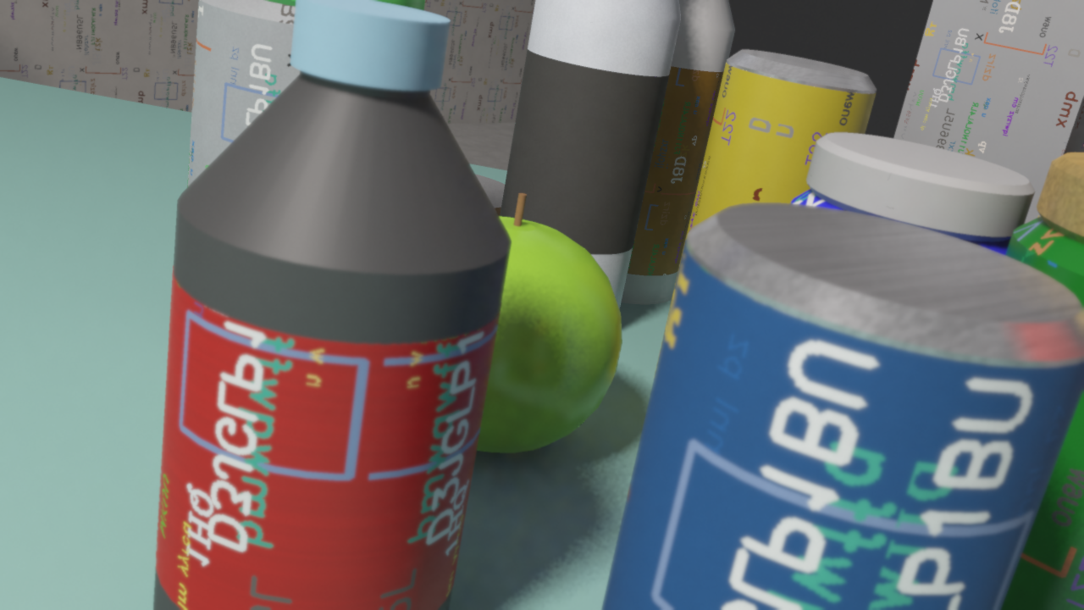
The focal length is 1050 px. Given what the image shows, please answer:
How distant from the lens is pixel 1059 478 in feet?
0.74

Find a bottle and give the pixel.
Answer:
(330, 335)

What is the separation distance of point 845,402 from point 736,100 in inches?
9.14

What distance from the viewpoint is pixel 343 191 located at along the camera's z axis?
0.637 feet

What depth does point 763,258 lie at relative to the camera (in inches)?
6.16

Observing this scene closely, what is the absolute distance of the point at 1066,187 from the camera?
23.0 centimetres

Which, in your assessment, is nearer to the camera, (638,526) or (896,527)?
(896,527)

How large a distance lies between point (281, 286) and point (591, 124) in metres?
0.25

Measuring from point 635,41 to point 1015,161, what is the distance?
0.476 feet

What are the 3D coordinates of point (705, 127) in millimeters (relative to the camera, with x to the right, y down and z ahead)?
(77, -84, 496)

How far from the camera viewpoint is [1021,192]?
267 mm

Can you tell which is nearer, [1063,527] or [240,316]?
[240,316]

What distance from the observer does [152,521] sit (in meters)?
0.28

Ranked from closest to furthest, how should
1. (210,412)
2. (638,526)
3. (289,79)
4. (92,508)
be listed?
1. (638,526)
2. (210,412)
3. (92,508)
4. (289,79)

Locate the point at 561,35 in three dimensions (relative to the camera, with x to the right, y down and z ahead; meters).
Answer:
(0.008, -0.106, 0.412)

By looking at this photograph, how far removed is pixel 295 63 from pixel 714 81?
317 millimetres

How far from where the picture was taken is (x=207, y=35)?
344 mm

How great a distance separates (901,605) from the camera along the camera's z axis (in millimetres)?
156
